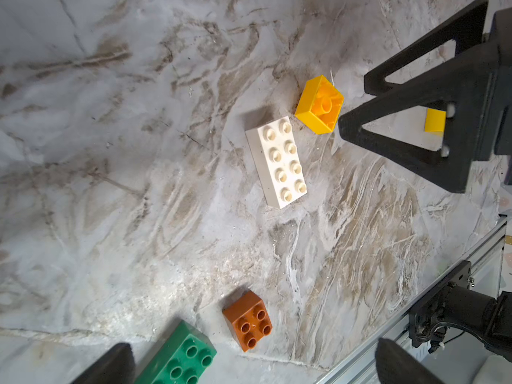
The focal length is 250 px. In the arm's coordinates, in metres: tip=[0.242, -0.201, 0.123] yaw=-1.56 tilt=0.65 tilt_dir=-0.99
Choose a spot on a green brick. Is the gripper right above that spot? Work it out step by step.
Green brick: pixel (166, 381)
Where the gripper would land: (173, 265)
Offset right in the image ≈ -0.013 m
Offset up in the image ≈ -0.074 m
Image right, in the arm's axes = (cos(yaw), sin(yaw)) = (cos(-1.56), sin(-1.56)) = (0.011, -1.000)
Image up, in the arm's axes = (-sin(yaw), cos(yaw)) = (1.000, 0.011)
Move = offset right × image right + offset up × image up = -0.013 × (0.011, -1.000) + (-0.074) × (1.000, 0.011) = (-0.074, 0.012) m
Target = tip + move = (0.242, -0.201) + (-0.074, 0.012) = (0.168, -0.189) m
Length of the move = √((-0.074)² + 0.012²) = 0.075 m
Lined up (within 0.02 m)? 0.075 ≥ 0.02, so no
